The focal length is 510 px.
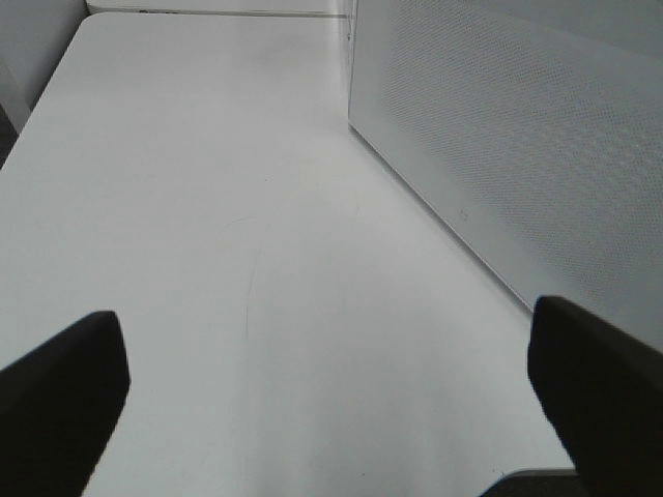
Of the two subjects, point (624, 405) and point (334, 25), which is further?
point (334, 25)

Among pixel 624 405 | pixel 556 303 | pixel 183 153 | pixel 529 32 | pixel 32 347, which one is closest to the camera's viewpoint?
pixel 624 405

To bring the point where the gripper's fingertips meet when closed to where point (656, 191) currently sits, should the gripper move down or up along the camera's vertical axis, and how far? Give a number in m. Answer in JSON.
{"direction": "up", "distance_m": 0.050}

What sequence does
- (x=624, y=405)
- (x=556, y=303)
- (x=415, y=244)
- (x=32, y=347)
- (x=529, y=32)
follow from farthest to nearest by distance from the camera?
(x=415, y=244)
(x=32, y=347)
(x=529, y=32)
(x=556, y=303)
(x=624, y=405)

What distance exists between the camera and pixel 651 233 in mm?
278

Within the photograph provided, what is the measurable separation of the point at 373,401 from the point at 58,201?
32.1 cm

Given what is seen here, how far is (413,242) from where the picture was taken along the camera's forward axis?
0.43 metres

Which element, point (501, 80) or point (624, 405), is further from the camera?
point (501, 80)

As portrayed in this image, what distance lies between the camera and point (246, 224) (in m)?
0.44

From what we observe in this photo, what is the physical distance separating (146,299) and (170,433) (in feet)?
0.35

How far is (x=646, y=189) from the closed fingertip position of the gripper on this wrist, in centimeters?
23.1

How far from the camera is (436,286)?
0.41 metres

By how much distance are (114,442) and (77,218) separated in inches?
7.93

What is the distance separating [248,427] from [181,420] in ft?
0.14

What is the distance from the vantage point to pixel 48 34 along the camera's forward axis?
588mm

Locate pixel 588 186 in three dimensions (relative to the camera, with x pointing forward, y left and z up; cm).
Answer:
(30.2, -15.2, 2.3)

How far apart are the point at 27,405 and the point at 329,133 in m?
0.46

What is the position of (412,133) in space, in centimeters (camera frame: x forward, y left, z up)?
(43.9, -7.1, 8.0)

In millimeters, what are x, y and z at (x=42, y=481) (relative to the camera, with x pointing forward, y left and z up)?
(88, 49, -44)

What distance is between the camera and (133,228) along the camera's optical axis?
436mm

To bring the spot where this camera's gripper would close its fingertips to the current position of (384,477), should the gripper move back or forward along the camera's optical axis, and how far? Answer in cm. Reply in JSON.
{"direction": "forward", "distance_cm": 19.5}

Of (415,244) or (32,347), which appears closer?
(32,347)

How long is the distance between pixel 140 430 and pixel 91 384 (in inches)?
10.07

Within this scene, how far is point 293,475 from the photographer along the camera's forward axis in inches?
12.41

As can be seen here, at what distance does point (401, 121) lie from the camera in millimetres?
449

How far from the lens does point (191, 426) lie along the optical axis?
1.091 feet

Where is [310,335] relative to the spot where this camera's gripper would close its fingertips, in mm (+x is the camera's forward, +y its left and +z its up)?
(255, 14, -49)
